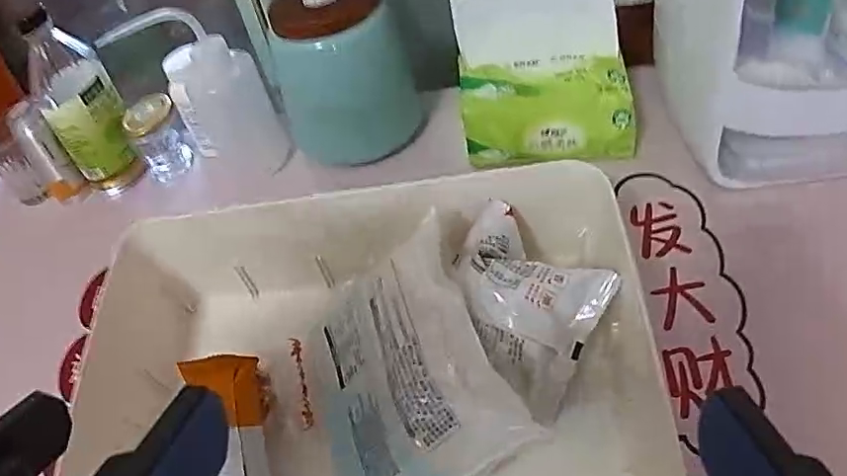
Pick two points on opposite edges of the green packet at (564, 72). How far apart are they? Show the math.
Actual size ≈ 12.4 cm
Endpoints: (459, 85), (623, 65)
Size in the image = √((623 - 459)² + (85 - 65)²) = 165 px
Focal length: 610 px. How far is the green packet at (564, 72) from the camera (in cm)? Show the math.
Depth = focal length · actual size / size in the image = 610 · 12.4 / 165 = 45.8 cm
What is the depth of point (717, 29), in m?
0.330
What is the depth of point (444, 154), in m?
0.489
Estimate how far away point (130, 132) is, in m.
0.486
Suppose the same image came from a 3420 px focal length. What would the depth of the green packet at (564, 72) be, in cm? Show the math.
Depth = focal length · actual size / size in the image = 3420 · 12.4 / 165 = 257.0 cm
